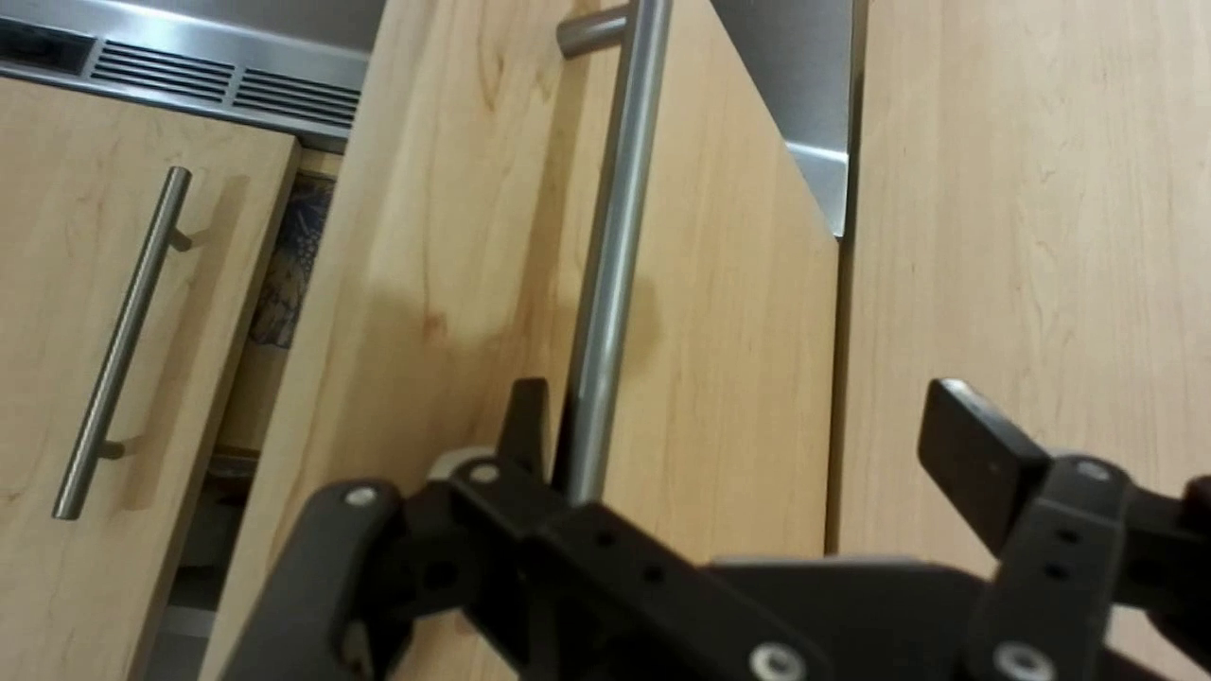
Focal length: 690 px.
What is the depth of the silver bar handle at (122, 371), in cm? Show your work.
Physical span ≈ 19.6 cm
Endpoints: (73, 519), (190, 174)
Span in pixels = √((190 − 73)² + (519 − 174)²) = 364 px
Distance from the camera = focal length × physical span / span in pixels = 690 × 19.6 / 364 = 37.2 cm
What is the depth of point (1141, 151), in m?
0.520
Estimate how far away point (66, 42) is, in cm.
44.6
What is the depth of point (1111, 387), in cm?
46.5
